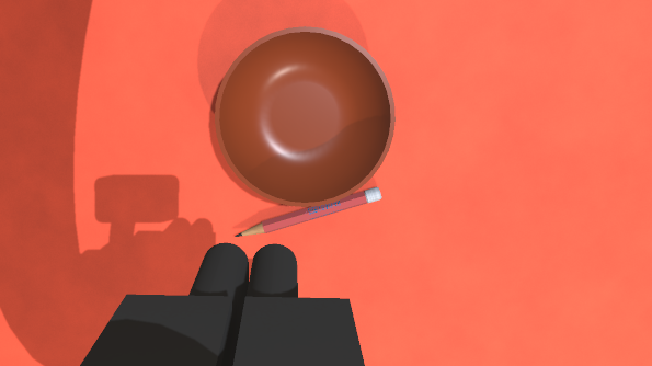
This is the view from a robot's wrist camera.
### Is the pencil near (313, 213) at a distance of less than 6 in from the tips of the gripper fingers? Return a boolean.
false

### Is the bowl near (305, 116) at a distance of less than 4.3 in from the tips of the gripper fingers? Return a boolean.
false

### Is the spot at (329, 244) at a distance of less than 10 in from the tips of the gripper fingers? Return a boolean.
true

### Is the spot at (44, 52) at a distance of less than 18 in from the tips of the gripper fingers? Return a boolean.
true

